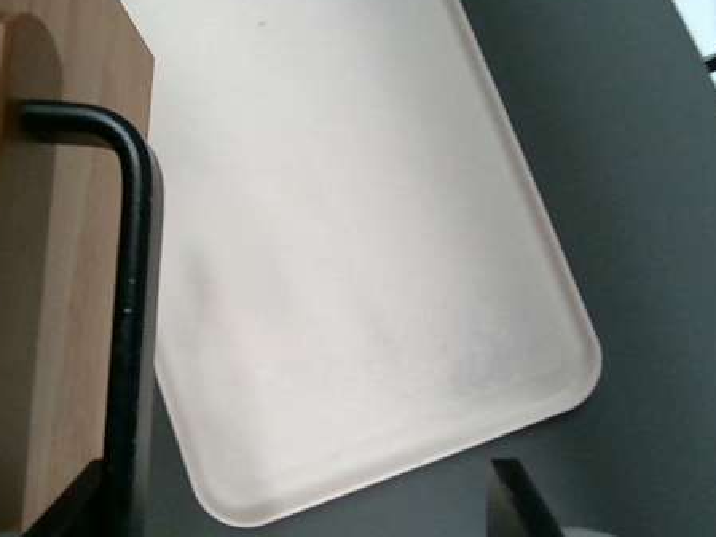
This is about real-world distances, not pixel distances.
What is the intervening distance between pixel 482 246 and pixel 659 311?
0.123 metres

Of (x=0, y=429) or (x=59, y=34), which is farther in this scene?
(x=59, y=34)

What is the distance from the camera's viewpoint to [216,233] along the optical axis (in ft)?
1.306

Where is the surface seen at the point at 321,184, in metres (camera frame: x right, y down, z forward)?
(-0.024, -0.056, 0.406)

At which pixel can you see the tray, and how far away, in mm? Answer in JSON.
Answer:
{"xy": [346, 193], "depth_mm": 406}

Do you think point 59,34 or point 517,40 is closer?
point 59,34

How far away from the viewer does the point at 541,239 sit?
40.9 cm

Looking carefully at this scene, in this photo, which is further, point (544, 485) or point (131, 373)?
point (544, 485)

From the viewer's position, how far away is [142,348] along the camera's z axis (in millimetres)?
138

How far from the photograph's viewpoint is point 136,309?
138 mm

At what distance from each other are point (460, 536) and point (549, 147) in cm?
25.9

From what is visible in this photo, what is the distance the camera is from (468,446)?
1.281ft

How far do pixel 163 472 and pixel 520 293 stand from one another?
0.253 metres

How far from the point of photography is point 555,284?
406mm

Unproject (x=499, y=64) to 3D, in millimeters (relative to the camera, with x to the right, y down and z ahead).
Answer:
(97, -141, 422)

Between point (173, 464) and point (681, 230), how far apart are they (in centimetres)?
36.4

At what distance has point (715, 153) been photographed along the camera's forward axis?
0.422 meters

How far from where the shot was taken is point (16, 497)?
0.491ft
